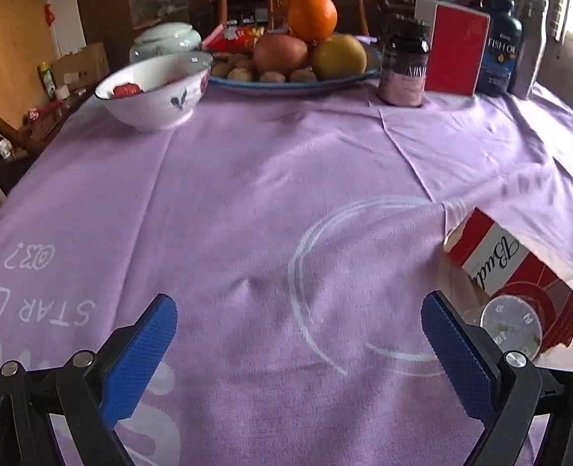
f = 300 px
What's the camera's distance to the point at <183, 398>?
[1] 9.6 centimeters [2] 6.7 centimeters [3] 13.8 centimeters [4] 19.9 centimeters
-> 3
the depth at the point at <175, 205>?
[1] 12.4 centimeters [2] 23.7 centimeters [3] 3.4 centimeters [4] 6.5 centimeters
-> 2
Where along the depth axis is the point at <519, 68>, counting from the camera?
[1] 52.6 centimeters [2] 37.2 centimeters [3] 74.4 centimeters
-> 2
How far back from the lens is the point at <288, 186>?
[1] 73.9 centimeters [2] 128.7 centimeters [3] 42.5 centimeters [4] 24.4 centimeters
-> 4
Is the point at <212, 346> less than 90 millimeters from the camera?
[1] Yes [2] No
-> 2
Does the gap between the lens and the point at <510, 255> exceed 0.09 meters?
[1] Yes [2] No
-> 1
